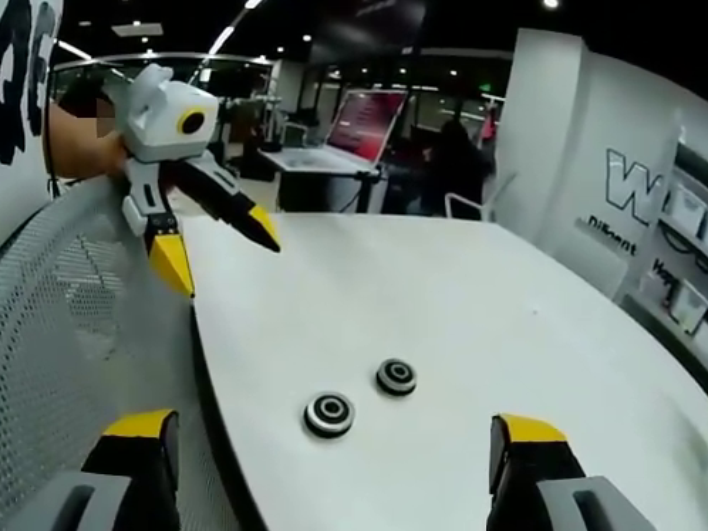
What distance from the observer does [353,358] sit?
32.0 centimetres

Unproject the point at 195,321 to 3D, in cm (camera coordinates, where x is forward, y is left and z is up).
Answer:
(30.8, 18.2, -6.5)

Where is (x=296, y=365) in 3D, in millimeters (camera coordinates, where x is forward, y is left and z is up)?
(290, 58, -102)

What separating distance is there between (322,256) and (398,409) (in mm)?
311

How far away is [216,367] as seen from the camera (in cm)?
25.8

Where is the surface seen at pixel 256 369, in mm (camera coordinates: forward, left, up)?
(270, 94, -103)

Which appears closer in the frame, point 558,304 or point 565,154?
point 558,304

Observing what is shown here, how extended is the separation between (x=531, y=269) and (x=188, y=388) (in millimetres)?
879

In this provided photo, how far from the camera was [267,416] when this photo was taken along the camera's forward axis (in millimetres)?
228

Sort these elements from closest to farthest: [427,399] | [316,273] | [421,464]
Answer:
[421,464]
[427,399]
[316,273]

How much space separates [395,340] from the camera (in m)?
0.366

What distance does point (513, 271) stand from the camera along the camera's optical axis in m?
0.718

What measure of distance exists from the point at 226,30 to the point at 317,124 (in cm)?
208.8

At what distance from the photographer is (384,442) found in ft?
0.764

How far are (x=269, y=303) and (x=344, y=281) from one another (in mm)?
133

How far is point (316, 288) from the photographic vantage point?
42.5 centimetres

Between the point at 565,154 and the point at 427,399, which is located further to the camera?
the point at 565,154

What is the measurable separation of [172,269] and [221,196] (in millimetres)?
101

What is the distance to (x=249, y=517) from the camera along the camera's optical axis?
0.507 ft

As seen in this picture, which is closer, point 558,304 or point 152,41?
point 558,304

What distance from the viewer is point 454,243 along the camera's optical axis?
773 millimetres

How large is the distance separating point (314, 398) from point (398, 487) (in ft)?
0.353

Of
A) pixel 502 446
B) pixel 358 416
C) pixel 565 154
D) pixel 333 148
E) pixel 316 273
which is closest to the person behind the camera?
pixel 502 446
